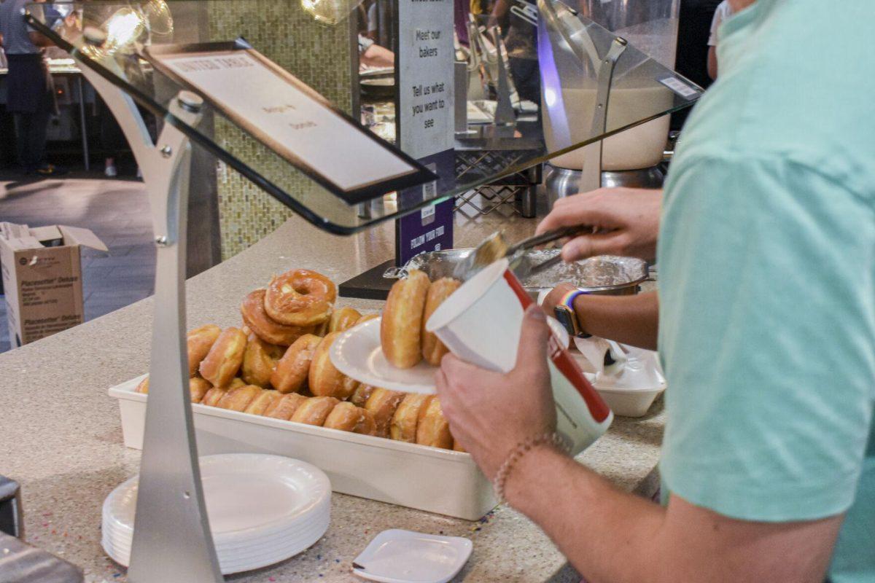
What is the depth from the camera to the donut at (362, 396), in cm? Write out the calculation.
Opposite edges: (368, 385), (356, 405)
Real span across the view: about 3.2 cm
Apparent span = sqrt((368 - 356)^2 + (405 - 385)^2) = 23 px
Focal length: about 940 px
Depth = focal length * real span / apparent span = 940 * 3.2 / 23 = 130.8 cm
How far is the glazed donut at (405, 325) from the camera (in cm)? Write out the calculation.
Opposite edges: (414, 270), (403, 369)
Real span across the view: about 10.5 cm
Apparent span = sqrt((414 - 403)^2 + (369 - 270)^2) = 100 px
Depth = focal length * real span / apparent span = 940 * 10.5 / 100 = 98.7 cm
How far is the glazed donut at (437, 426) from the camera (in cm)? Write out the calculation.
Opposite edges: (435, 395), (435, 447)
Real span across the view: about 6.3 cm
Apparent span = 447 - 395 = 52 px
Depth = focal length * real span / apparent span = 940 * 6.3 / 52 = 113.9 cm
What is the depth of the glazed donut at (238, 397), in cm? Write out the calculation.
Opposite edges: (218, 406), (264, 390)
Real span across the view: about 6.6 cm
Apparent span = sqrt((264 - 218)^2 + (406 - 390)^2) = 49 px
Depth = focal length * real span / apparent span = 940 * 6.6 / 49 = 126.6 cm
